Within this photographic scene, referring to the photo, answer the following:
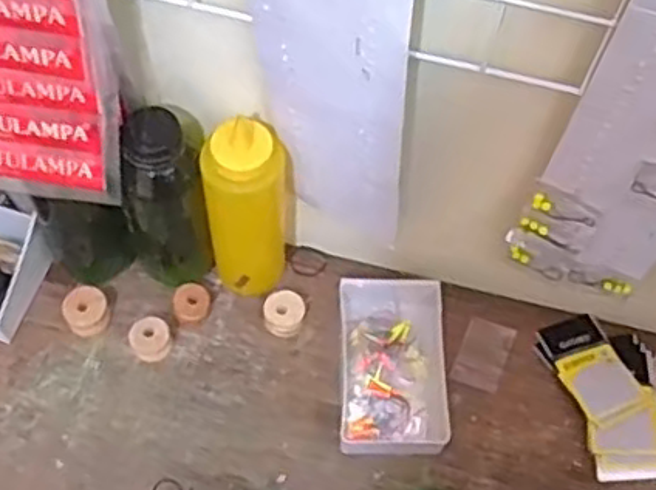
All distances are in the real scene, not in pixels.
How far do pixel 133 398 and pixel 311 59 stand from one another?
0.327 metres

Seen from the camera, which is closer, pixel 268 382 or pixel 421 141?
pixel 421 141

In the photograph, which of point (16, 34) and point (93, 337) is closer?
point (16, 34)

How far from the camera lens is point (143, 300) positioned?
0.725 meters

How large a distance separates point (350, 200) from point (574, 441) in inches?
10.50

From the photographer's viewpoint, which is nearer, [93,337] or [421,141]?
[421,141]

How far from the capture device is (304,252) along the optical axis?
76.1 cm

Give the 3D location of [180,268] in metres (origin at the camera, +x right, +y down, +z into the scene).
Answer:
(-0.122, 0.020, 0.721)

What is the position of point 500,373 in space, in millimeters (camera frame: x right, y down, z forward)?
(142, 106, 708)

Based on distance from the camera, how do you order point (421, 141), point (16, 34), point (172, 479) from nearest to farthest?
1. point (16, 34)
2. point (421, 141)
3. point (172, 479)

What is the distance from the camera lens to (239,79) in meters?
0.631

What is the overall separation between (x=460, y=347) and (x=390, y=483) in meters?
0.129

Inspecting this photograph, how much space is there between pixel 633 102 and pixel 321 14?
0.587ft

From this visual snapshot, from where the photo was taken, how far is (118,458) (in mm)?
669

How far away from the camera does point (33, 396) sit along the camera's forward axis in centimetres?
69.0

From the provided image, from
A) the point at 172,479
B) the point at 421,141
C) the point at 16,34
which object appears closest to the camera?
the point at 16,34

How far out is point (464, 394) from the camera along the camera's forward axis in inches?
27.54

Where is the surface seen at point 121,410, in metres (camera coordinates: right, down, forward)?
(-0.163, 0.131, 0.687)

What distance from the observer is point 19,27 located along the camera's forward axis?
1.609ft

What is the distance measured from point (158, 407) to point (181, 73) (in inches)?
10.33

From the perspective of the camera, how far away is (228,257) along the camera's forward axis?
2.303ft

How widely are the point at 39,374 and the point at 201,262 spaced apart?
15.7cm

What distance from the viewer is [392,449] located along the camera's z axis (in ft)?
2.211
